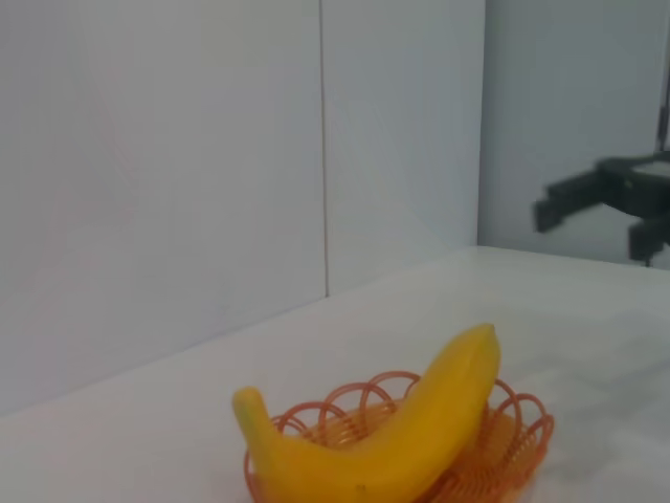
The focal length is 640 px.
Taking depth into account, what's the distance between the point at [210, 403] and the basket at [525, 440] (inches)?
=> 8.9 inches
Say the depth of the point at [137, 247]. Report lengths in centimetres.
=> 53.0 centimetres
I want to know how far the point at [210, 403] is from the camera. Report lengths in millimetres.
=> 478 millimetres
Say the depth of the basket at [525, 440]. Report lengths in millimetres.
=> 376 millimetres
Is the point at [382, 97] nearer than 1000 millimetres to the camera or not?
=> yep
